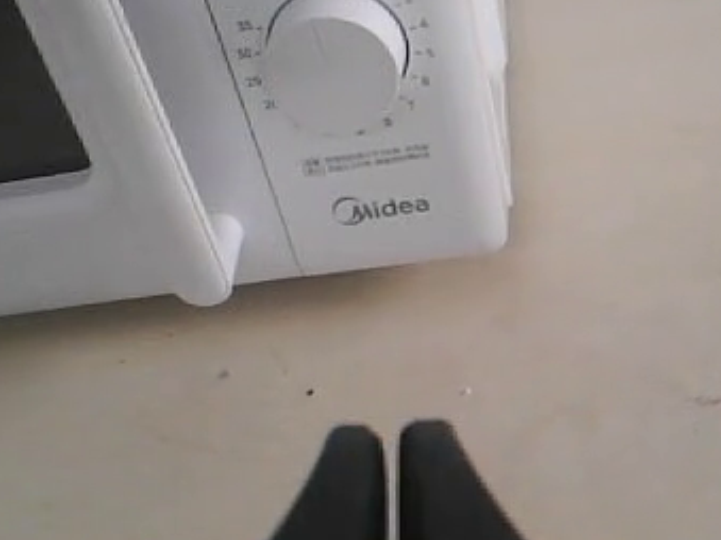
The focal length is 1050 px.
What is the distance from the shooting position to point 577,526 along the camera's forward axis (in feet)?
1.040

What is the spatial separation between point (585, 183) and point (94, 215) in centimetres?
20.4

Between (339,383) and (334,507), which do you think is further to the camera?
(339,383)

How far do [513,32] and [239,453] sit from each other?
304mm

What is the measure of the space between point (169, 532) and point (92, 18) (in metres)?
0.168

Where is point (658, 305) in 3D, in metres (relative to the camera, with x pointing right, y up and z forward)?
(0.109, -0.013, 0.381)

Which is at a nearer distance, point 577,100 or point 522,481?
point 522,481

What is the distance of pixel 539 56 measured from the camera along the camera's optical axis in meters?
0.544

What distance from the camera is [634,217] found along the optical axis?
1.385 ft

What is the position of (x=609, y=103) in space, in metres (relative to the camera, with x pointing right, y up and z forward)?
(0.118, 0.079, 0.492)

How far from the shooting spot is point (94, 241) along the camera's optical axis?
408 millimetres

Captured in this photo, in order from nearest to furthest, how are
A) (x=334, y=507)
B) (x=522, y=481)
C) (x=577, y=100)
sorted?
(x=334, y=507), (x=522, y=481), (x=577, y=100)

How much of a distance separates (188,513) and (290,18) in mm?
167

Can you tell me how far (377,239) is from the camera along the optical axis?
0.394 metres

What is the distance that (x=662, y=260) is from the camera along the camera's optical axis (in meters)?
0.398

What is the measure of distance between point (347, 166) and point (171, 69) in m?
0.070

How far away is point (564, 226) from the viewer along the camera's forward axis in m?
0.428

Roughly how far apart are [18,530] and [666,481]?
0.715 ft

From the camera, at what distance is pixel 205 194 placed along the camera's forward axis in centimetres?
39.4

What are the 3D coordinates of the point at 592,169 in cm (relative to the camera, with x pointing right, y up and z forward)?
(10.2, 4.4, 45.4)

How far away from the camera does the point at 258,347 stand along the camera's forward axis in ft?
1.361

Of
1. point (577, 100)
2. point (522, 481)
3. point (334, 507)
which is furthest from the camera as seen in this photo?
point (577, 100)

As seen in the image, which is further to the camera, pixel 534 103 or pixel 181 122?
pixel 534 103
